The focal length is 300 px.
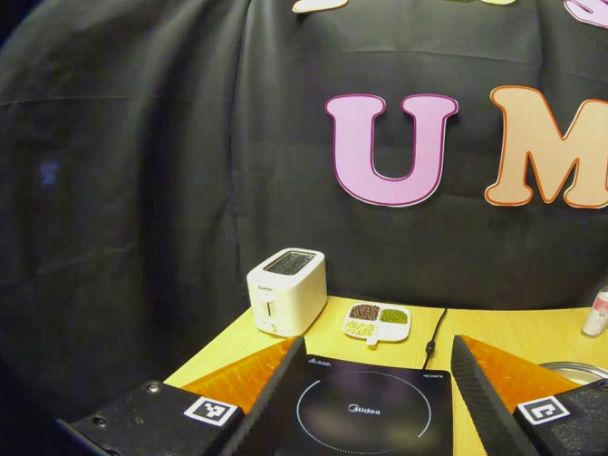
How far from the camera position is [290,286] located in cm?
56.5

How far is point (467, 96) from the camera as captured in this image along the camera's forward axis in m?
0.49

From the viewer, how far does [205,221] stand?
76.4cm

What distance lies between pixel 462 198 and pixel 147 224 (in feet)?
2.44

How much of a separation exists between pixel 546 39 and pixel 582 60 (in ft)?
0.35

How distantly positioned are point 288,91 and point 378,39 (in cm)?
27.0

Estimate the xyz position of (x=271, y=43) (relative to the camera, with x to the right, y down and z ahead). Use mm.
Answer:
(-131, -573, 662)

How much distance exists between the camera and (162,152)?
25.26 inches

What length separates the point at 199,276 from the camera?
0.77 meters

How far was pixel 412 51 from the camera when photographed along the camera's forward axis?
0.51 m

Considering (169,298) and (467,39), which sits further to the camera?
(169,298)

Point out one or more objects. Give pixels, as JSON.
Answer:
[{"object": "induction cooktop", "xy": [366, 432]}]

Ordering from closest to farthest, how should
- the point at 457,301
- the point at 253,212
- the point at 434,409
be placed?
the point at 434,409 < the point at 457,301 < the point at 253,212

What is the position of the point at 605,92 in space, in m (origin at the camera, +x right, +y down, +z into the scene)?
(0.666, -0.360, 0.311)

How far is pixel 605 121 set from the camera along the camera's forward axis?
337 mm

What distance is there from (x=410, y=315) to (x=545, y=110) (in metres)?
0.63

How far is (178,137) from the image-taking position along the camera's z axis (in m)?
0.66

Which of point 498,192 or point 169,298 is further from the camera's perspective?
point 169,298
